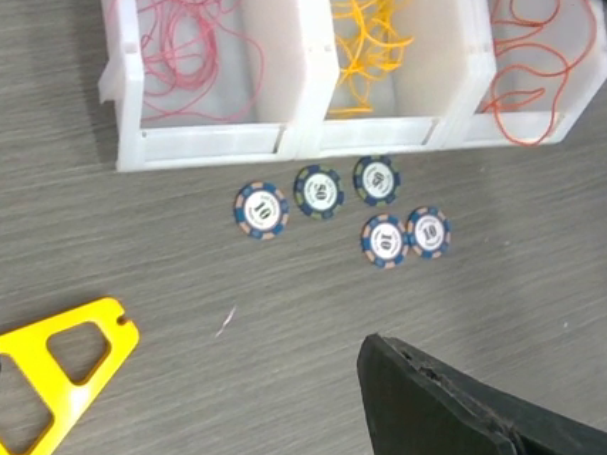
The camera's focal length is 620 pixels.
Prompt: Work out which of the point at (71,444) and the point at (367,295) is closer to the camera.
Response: The point at (71,444)

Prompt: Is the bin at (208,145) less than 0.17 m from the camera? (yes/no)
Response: No

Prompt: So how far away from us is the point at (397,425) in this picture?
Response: 0.125 m

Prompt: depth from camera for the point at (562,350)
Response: 0.557 m

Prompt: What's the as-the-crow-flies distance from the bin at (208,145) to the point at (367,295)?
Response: 0.173 m

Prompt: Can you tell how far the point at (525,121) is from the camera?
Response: 0.505 m

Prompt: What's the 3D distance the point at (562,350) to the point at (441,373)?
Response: 0.485 m

